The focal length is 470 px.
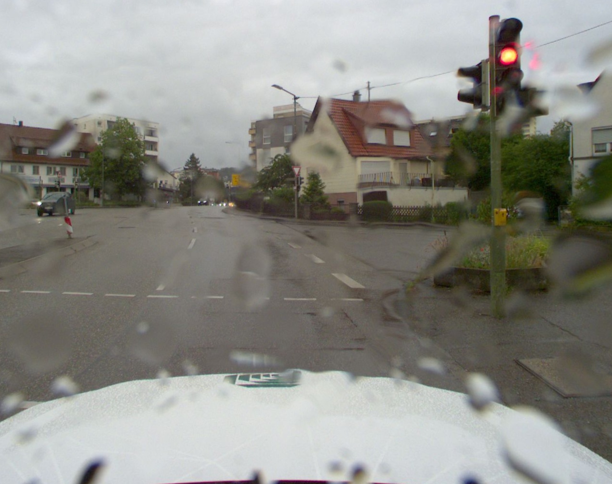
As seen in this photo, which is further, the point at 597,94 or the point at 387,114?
the point at 387,114

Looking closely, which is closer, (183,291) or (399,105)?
(183,291)

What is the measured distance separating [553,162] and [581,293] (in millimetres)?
25568

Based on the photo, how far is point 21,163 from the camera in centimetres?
6591

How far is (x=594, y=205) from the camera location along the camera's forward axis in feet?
71.8

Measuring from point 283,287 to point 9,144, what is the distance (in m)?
75.1

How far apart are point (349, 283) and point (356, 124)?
27.7 m

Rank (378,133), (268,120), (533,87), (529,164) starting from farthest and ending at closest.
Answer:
1. (268,120)
2. (378,133)
3. (529,164)
4. (533,87)

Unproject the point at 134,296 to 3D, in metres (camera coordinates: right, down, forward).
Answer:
(-2.68, 0.83, 7.08)

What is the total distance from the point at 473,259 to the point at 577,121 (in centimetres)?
2112

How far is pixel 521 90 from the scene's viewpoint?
18.2 feet

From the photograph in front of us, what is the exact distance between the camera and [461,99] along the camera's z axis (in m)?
6.10

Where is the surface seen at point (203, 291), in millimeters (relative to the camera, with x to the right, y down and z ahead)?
(-1701, 786, 7511)

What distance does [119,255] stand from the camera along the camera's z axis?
37.9 ft

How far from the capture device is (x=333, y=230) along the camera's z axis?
67.9 feet

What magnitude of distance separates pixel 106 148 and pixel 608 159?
63530 millimetres

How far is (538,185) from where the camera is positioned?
1179 inches

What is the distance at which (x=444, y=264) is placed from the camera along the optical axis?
7.78 m

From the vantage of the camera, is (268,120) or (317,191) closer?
(317,191)

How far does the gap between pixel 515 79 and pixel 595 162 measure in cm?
2248

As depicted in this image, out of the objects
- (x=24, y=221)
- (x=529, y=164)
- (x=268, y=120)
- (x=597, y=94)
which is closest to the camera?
(x=24, y=221)

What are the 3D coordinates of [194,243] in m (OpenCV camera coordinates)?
(-3.66, 0.03, 14.77)

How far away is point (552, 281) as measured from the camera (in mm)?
7694
